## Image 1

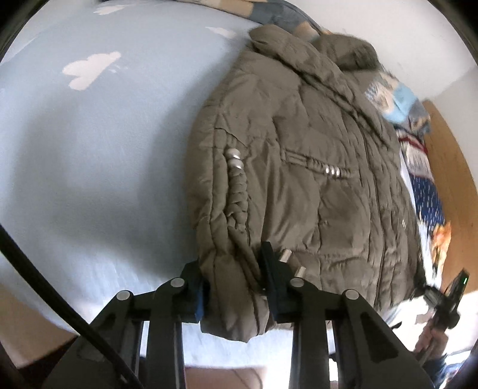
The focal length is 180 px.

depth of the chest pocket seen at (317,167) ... 7.4 inches.
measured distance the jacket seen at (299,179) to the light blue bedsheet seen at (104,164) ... 7.1 inches.
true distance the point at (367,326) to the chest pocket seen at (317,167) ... 6.6 inches.
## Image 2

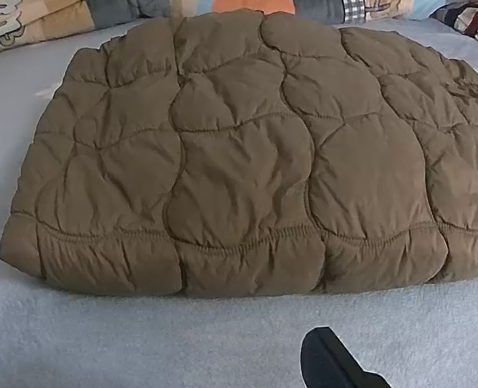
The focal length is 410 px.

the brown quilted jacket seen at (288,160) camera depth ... 11.4 inches.
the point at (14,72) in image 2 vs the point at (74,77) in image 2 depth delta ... 10.7 inches.
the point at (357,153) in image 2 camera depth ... 11.5 inches.
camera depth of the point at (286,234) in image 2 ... 10.5 inches.
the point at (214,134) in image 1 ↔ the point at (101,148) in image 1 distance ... 4.2 inches.
